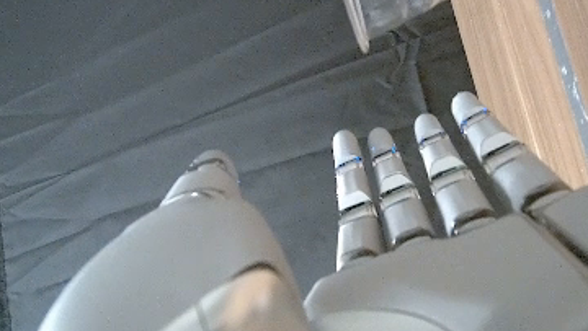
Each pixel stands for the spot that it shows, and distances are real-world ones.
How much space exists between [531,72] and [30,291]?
80.8 centimetres

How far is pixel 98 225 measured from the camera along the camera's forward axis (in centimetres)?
66.7

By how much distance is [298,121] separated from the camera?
55.8 centimetres

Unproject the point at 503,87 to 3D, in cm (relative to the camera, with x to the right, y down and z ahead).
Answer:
(22.1, -7.6, 34.9)

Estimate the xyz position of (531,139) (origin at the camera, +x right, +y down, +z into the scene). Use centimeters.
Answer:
(22.2, -2.2, 30.7)

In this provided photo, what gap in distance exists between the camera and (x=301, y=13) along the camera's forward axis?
0.565 m

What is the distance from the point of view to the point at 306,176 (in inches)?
21.64

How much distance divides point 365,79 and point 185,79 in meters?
0.298

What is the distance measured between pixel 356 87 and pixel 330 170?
120mm

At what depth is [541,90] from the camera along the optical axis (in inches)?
10.26

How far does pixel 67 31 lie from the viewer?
71.9cm

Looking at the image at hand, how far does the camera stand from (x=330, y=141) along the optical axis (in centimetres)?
54.0

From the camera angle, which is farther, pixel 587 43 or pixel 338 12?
pixel 338 12

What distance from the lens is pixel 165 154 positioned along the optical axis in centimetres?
63.2

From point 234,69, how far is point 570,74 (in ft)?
1.581

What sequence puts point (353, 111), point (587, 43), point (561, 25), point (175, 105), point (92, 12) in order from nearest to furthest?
1. point (587, 43)
2. point (561, 25)
3. point (353, 111)
4. point (175, 105)
5. point (92, 12)

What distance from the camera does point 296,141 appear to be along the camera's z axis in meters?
0.558

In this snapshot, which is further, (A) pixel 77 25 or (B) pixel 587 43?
(A) pixel 77 25

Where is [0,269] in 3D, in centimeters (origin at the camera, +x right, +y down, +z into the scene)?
(-49.4, 16.3, 72.6)

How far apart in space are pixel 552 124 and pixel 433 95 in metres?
0.244

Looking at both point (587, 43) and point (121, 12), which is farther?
point (121, 12)

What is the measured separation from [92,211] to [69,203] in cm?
4.7

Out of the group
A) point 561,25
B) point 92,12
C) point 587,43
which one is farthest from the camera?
point 92,12
